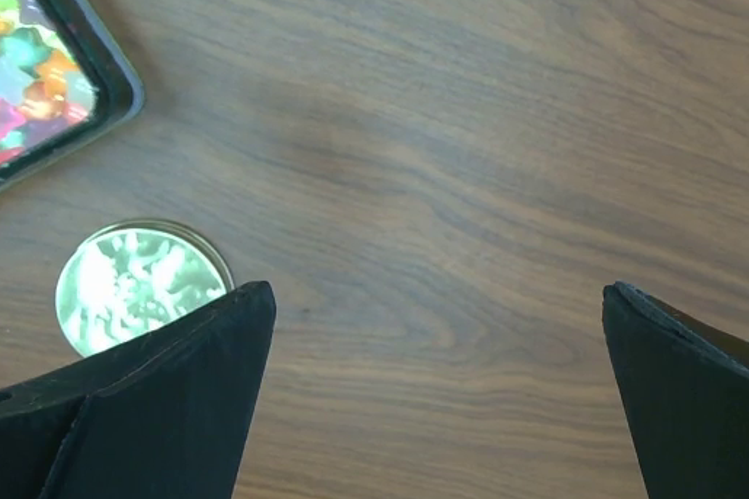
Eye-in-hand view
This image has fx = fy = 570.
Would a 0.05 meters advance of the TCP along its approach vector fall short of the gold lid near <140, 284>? yes
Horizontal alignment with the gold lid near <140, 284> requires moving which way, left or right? left
